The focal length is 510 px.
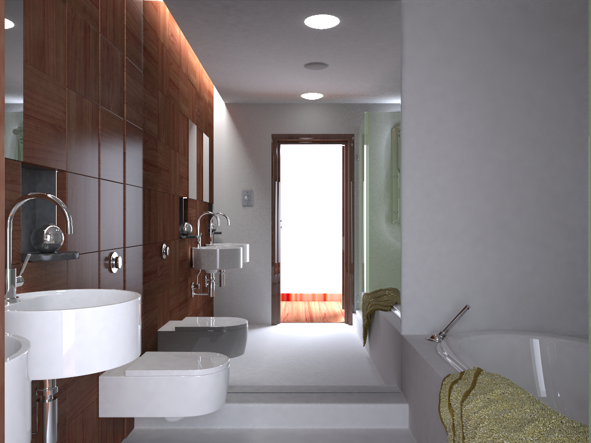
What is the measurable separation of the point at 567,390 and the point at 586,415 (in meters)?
0.14

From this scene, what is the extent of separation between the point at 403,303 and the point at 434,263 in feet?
0.94

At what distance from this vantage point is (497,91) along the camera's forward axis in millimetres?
2866

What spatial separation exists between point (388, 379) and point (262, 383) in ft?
2.30

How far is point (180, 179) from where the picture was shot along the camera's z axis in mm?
2846

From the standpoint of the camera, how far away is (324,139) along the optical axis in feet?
9.34

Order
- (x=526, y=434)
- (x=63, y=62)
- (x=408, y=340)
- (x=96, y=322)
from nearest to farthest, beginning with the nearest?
1. (x=96, y=322)
2. (x=526, y=434)
3. (x=63, y=62)
4. (x=408, y=340)

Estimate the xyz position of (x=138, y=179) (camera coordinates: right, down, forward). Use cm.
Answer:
(-85, -22, 275)

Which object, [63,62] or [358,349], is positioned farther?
[358,349]

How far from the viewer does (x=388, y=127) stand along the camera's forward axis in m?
2.85

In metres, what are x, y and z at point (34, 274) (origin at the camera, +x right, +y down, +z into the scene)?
(-0.86, 0.18, 1.68)

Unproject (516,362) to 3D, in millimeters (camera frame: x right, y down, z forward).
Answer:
(1161, 740, 2685)

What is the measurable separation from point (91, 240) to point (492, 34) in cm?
237

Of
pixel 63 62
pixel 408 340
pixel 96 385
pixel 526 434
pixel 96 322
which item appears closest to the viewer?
pixel 96 322

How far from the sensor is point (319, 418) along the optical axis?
8.81 ft

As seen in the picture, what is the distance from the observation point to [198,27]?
2.85 meters

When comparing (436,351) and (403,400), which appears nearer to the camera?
(436,351)

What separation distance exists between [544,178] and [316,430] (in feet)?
6.09

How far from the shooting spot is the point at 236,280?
285cm

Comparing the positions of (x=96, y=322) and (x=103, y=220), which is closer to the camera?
(x=96, y=322)

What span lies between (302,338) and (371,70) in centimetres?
154

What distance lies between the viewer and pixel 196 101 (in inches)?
112

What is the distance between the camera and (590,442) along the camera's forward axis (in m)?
1.08
